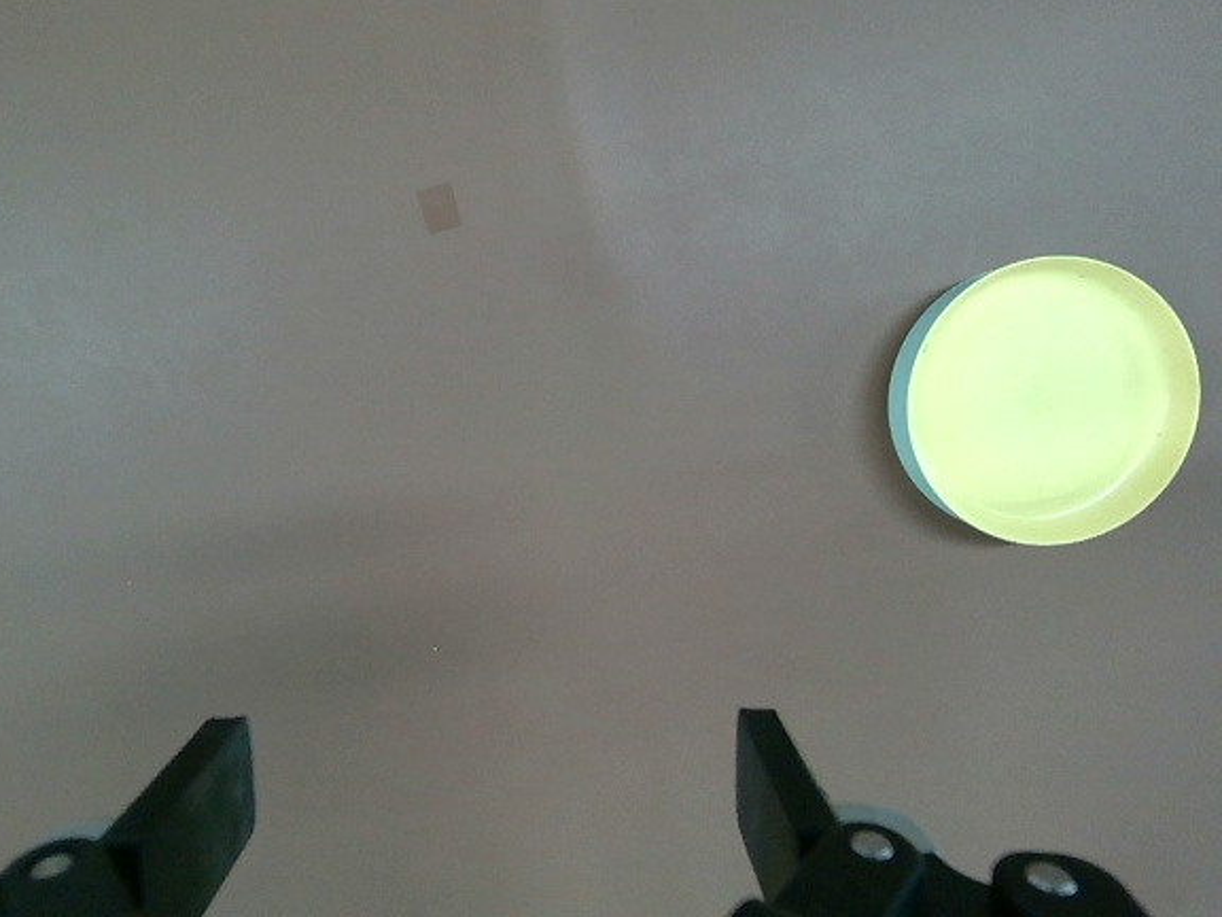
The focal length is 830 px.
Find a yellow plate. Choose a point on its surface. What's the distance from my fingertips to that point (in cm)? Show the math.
Where the fingertips would meet: pixel (498, 727), depth ≈ 16.4 cm
Yellow plate: pixel (1049, 381), depth ≈ 54.6 cm
Ahead = object depth - fingertip depth = 54.6 - 16.4 = 38.2 cm
Right of the fingertips ≈ 34.4 cm
Down from the fingertips ≈ -8.6 cm
Total distance = √(ahead² + right² + down²) = √(38.2² + 34.4² + (-8.6)²) = 52.1 cm
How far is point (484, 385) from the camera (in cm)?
56.1
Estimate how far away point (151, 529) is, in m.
0.577
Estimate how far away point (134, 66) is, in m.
0.543
